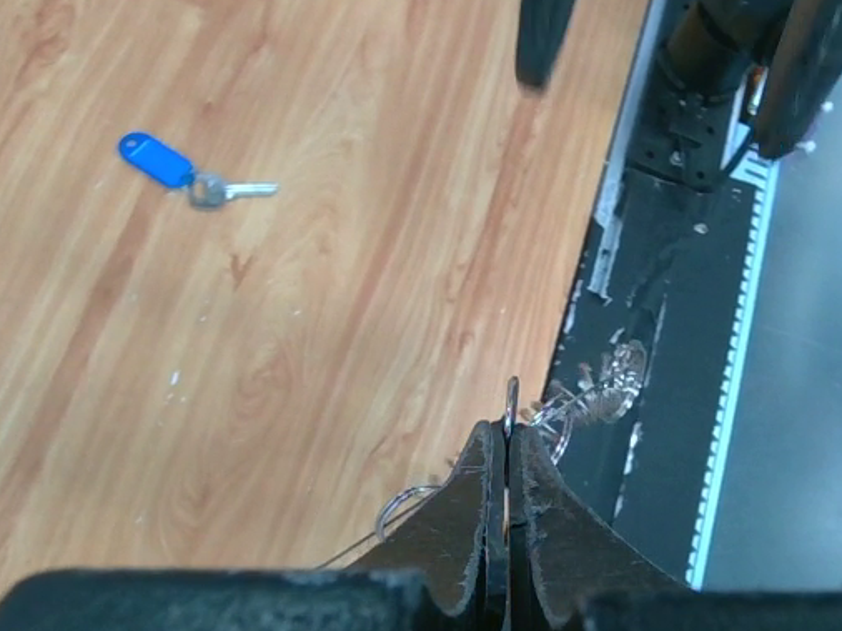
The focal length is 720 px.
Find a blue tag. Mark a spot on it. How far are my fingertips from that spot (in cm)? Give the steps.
Where the fingertips would meet: pixel (507, 439), depth ≈ 14.9 cm
Blue tag: pixel (145, 152), depth ≈ 43.6 cm
Forward = object depth - fingertip depth = 43.6 - 14.9 = 28.7 cm
Right of the fingertips ≈ -22.3 cm
Down from the fingertips ≈ -14.1 cm
Distance = √(forward² + right² + down²) = √(28.7² + (-22.3)² + (-14.1)²) = 39.0 cm
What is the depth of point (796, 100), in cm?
11.7
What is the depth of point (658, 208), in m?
0.515
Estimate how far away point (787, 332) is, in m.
0.516
